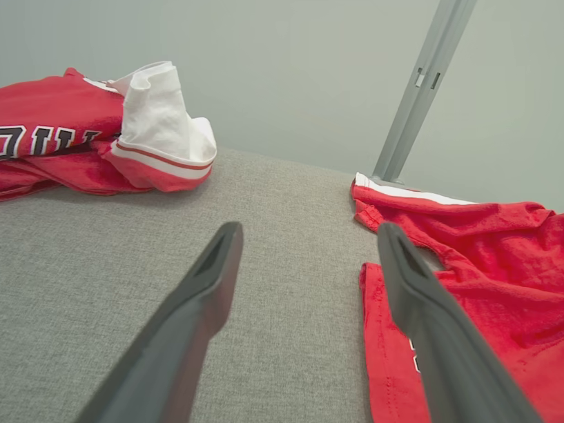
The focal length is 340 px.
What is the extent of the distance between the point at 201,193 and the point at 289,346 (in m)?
0.182

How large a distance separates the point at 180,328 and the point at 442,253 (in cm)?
29.2

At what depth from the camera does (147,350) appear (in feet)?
0.214

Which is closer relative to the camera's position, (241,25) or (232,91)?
(241,25)

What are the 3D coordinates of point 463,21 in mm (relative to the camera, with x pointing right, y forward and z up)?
(361, 651, 379)

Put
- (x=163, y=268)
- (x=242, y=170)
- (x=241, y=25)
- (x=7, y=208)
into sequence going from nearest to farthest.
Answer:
(x=163, y=268) → (x=7, y=208) → (x=242, y=170) → (x=241, y=25)

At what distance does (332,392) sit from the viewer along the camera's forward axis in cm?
19.9

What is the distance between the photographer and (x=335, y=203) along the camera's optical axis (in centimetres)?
38.1

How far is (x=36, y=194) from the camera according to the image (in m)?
0.291

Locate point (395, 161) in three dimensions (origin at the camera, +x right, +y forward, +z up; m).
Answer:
(0.277, 0.812, 0.123)

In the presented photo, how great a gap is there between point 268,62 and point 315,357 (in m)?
0.617

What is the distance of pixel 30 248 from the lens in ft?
0.795

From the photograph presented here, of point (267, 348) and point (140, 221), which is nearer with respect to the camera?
point (267, 348)

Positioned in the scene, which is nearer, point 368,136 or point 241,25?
point 241,25

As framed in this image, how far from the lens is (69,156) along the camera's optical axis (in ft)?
0.910

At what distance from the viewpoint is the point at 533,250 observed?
282 millimetres

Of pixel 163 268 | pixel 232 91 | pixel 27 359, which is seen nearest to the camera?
pixel 27 359

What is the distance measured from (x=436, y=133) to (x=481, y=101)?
115 millimetres

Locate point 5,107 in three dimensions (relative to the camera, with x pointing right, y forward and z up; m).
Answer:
(-0.220, 0.273, 0.083)

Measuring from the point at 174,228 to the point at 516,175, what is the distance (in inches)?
34.83

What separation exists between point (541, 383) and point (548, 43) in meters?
0.762

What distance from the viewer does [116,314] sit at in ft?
0.699

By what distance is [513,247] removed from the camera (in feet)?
0.947
